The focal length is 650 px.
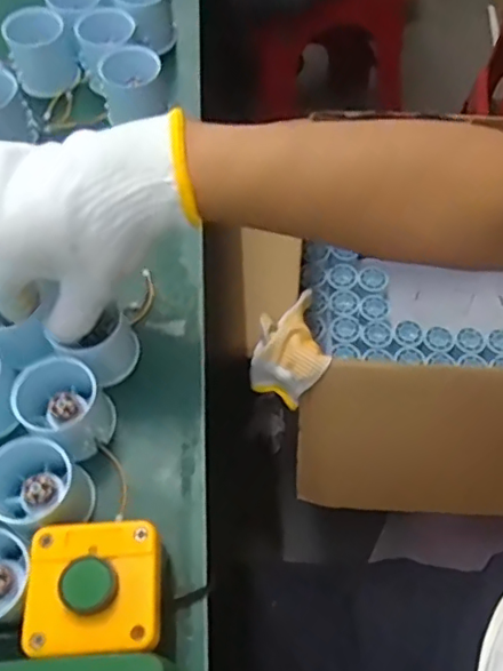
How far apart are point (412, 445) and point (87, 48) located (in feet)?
1.831

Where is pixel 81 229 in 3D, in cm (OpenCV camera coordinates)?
(-9.3, -5.8, 37.1)

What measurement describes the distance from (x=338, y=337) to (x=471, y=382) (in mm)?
429

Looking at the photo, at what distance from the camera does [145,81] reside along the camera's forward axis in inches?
22.64

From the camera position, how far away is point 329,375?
31.69 inches

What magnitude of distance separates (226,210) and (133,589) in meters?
0.220

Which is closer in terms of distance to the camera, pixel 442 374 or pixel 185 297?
pixel 185 297

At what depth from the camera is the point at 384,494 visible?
0.838 meters

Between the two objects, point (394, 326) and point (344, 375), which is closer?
point (344, 375)

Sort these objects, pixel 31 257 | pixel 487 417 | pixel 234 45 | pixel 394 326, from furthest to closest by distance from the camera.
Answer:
pixel 234 45 > pixel 394 326 > pixel 487 417 > pixel 31 257

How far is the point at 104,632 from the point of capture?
0.335m

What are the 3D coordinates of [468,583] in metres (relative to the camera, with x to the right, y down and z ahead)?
(0.193, 0.221, 0.557)

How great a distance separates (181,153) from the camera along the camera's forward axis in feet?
1.181

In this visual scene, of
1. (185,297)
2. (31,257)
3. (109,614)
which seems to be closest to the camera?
(109,614)

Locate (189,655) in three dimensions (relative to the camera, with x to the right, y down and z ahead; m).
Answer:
(-0.037, 0.189, 0.379)

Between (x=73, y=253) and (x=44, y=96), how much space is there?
1.029 ft

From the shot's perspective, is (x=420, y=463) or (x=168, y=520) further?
(x=420, y=463)

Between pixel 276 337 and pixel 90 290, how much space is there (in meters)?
0.440

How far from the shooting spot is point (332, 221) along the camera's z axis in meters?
0.398

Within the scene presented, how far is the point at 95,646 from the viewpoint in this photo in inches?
13.04

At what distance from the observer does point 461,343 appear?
1.147 meters

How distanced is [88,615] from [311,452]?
0.534m

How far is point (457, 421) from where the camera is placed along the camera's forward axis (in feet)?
2.517
